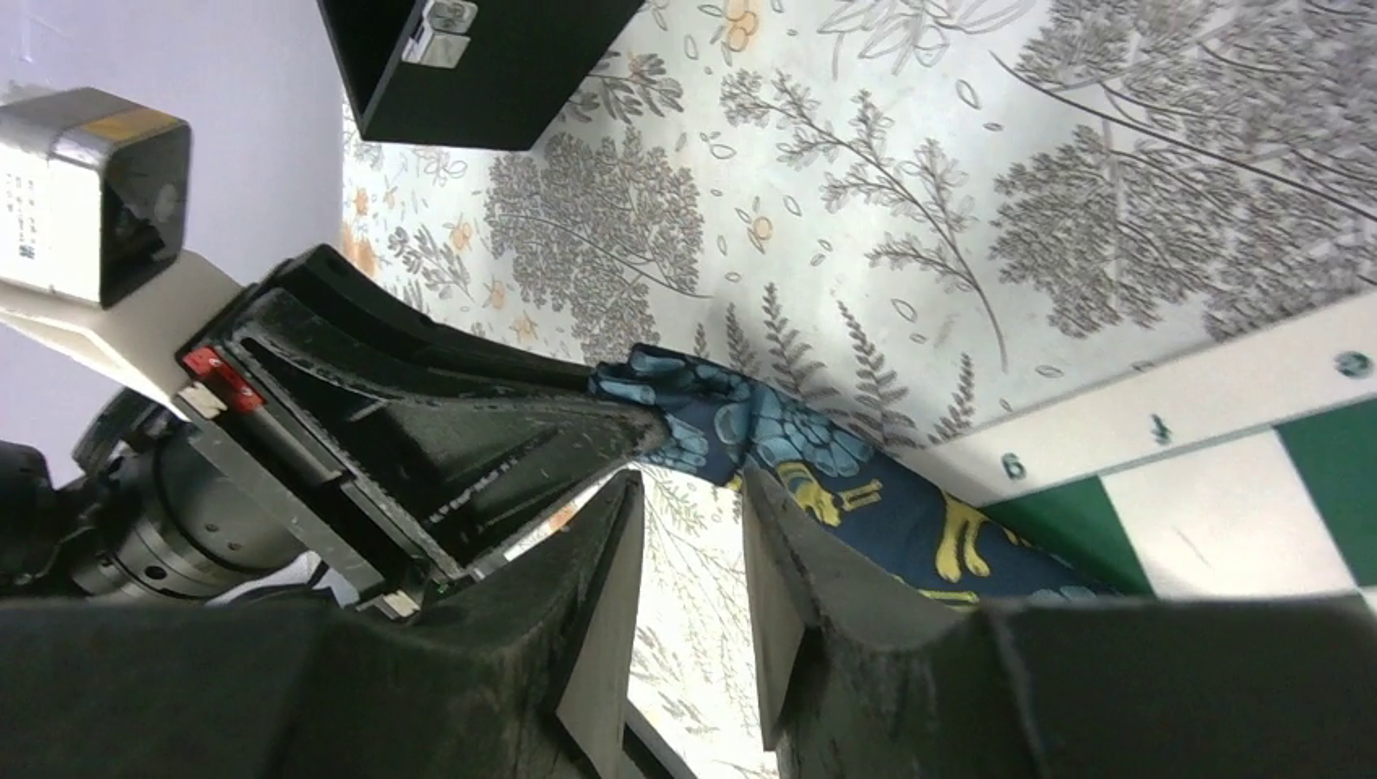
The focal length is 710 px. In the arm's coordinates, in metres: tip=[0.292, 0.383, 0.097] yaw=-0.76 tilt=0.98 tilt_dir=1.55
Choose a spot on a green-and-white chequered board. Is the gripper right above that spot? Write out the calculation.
Green-and-white chequered board: pixel (1187, 477)
Where the gripper would land: (907, 410)
Offset right in the picture ~ 0.073 m
Offset up in the picture ~ -0.004 m
Picture right, in the arm's axes = (cos(yaw), sin(yaw)) = (cos(-0.76), sin(-0.76)) = (0.725, -0.689)
Picture up, in the arm's axes = (-sin(yaw), cos(yaw)) = (0.689, 0.725)
Move = offset right * picture right + offset up * picture up = 0.073 * (0.725, -0.689) + (-0.004) * (0.689, 0.725) = (0.050, -0.053) m
Goal = tip + move = (0.292, 0.383) + (0.050, -0.053) = (0.342, 0.330) m
Distance to move = sqrt(0.050**2 + (-0.053)**2) = 0.073 m
Lined up (within 0.02 m)? 0.073 >= 0.02, so no
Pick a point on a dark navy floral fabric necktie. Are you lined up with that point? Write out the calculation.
Dark navy floral fabric necktie: pixel (929, 539)
Where the gripper would land: (907, 410)
Offset right in the picture ~ 0.018 m
Offset up in the picture ~ -0.032 m
Picture right, in the arm's axes = (cos(yaw), sin(yaw)) = (cos(-0.76), sin(-0.76)) = (0.725, -0.689)
Picture up, in the arm's axes = (-sin(yaw), cos(yaw)) = (0.689, 0.725)
Move = offset right * picture right + offset up * picture up = 0.018 * (0.725, -0.689) + (-0.032) * (0.689, 0.725) = (-0.009, -0.036) m
Goal = tip + move = (0.292, 0.383) + (-0.009, -0.036) = (0.283, 0.347) m
Distance to move = sqrt((-0.009)**2 + (-0.036)**2) = 0.037 m
Lined up (within 0.02 m)? 0.037 >= 0.02, so no
